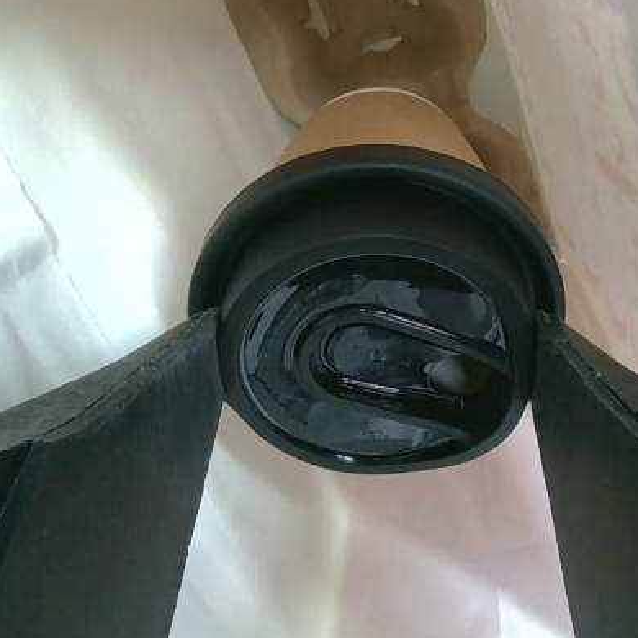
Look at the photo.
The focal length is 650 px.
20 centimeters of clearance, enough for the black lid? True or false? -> true
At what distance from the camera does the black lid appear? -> 13.3 centimeters
